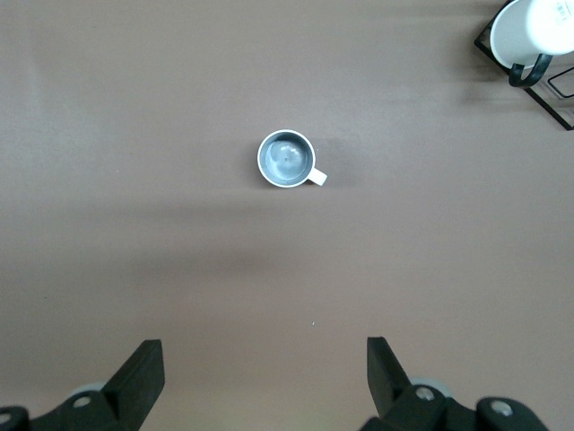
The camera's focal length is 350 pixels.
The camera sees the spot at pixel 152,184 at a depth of 59 centimeters.
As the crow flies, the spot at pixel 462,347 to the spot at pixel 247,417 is 43 centimeters.
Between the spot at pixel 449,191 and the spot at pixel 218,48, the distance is 45 centimeters.
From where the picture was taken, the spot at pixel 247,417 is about 67 centimeters away.
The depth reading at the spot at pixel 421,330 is 64 centimeters.
